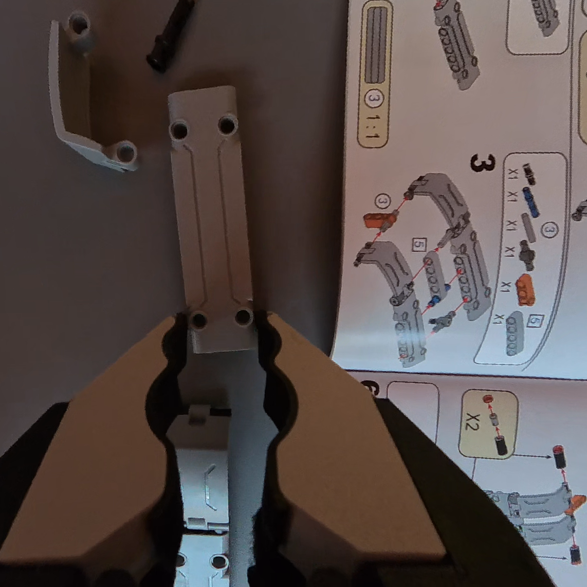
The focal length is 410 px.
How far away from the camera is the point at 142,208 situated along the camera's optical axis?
0.15 meters

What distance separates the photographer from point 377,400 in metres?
0.10

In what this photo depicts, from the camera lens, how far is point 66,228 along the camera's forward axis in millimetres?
148

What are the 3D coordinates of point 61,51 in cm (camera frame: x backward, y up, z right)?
(-12.7, 7.2, -7.1)

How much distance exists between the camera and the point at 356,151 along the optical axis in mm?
146

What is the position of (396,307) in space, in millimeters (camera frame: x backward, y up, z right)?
(-143, -6, 32)

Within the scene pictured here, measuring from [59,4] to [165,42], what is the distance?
42 millimetres

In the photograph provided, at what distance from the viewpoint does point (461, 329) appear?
14.6 centimetres

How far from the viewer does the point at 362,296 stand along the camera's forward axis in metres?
0.14

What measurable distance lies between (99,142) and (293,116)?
0.07 m

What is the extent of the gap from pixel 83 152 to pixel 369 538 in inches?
5.36

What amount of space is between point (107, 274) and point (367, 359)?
10.1cm

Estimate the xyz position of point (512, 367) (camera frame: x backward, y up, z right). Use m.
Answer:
(-0.156, -0.027, 0.074)

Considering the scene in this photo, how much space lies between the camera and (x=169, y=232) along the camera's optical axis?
151mm

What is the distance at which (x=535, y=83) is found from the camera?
154 millimetres

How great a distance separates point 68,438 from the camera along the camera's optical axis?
0.07 m
